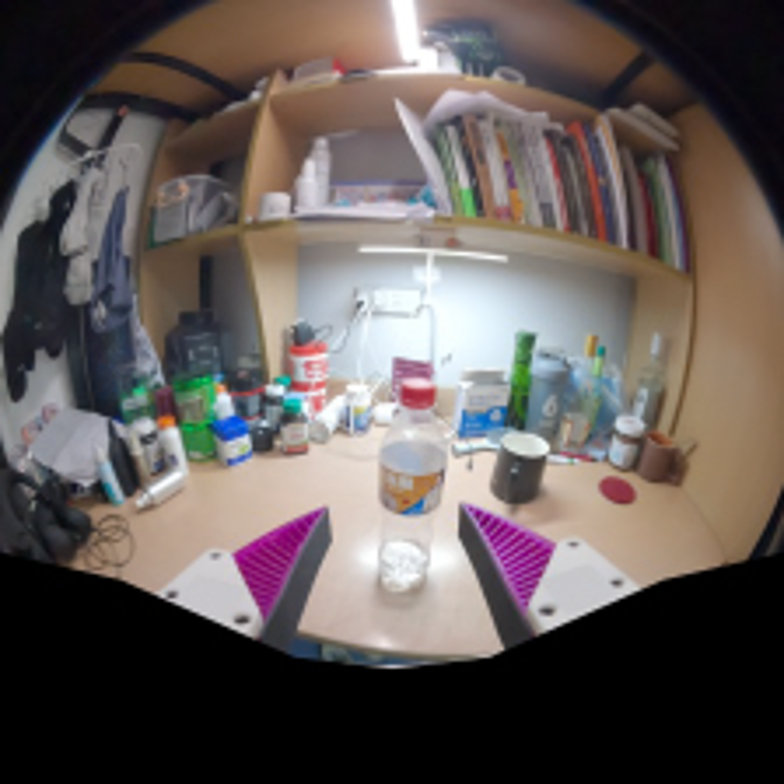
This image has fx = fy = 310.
If this photo were flipped top-to-bottom, on which side would the black mug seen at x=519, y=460 appear, right or left?
Answer: right
To put the black mug at the image centre by sliding the object itself, should it move right or left?
Answer: left
